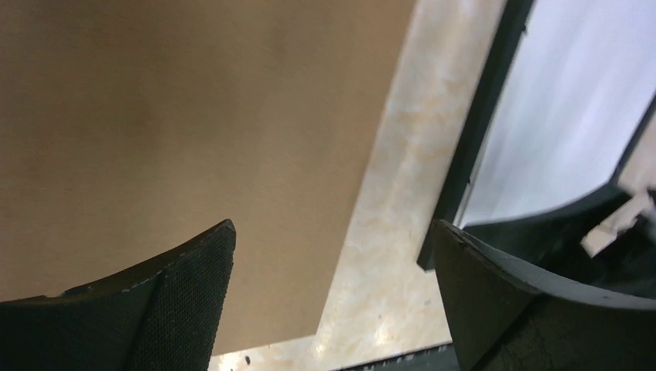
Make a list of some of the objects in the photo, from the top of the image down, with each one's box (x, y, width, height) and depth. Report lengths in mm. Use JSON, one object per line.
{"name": "black plastic part", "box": [417, 0, 116, 270], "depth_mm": 257}
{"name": "brown cardboard sheet", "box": [0, 0, 414, 353], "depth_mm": 170}

